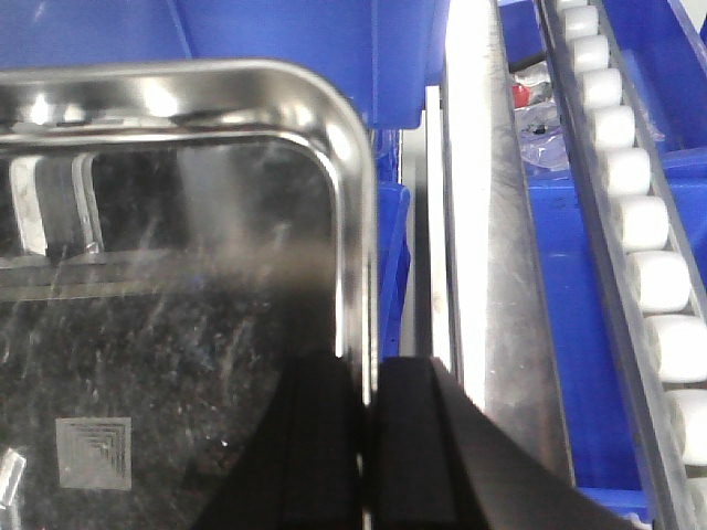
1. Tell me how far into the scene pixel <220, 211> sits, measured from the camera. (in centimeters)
16.6
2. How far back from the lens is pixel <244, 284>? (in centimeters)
16.2
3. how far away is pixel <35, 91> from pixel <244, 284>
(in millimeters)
89
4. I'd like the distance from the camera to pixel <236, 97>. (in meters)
0.160
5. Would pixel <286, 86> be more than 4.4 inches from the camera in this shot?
yes
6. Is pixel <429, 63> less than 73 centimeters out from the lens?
yes
